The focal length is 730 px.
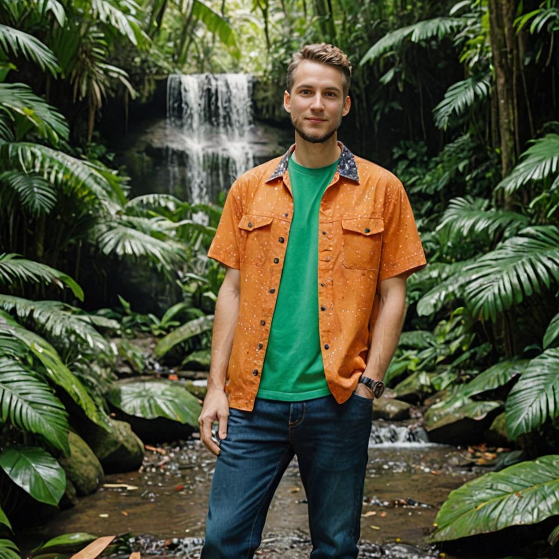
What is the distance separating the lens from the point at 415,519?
4.54 meters

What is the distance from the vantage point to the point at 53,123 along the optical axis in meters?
5.01

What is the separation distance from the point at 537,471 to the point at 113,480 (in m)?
3.21

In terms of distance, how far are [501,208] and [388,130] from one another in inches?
260

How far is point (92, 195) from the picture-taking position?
20.5ft

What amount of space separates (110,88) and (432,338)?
655 centimetres

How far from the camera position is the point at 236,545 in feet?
6.74

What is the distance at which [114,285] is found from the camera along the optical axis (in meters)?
11.2

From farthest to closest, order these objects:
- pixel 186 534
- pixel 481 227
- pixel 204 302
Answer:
pixel 204 302
pixel 481 227
pixel 186 534

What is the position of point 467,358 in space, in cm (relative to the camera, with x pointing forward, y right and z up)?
(705, 183, -77)

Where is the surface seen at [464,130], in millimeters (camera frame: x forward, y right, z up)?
(9625, 2450, 1979)

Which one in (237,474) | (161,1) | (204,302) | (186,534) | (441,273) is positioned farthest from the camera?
(204,302)

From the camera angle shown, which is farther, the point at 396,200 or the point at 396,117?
the point at 396,117

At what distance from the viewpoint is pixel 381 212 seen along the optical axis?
2213 mm

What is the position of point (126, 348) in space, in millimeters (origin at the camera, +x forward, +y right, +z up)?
(8352, -1755, -794)

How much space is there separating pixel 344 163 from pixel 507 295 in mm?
2499

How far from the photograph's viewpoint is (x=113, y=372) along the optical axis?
8.14 metres

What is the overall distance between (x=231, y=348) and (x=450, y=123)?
24.5 ft

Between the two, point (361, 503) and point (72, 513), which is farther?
point (72, 513)

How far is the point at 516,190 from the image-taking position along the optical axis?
5684 millimetres

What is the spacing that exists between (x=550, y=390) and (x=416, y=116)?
884cm

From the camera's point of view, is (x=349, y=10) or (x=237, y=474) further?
(x=349, y=10)

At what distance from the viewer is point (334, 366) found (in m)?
2.06
